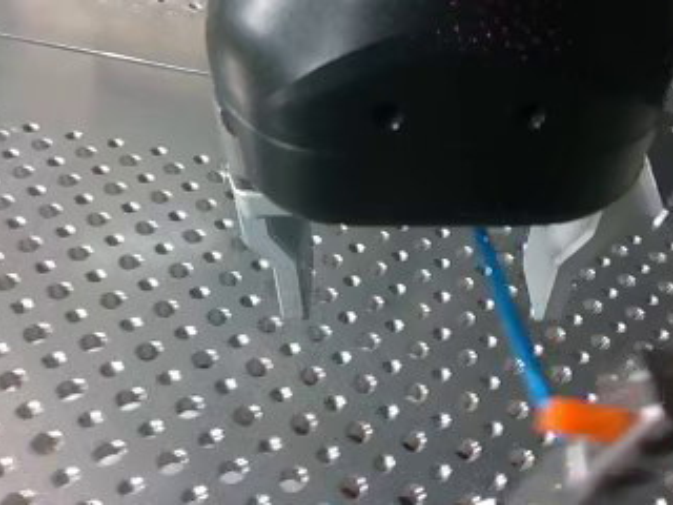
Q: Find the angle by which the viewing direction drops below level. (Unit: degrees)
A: 47
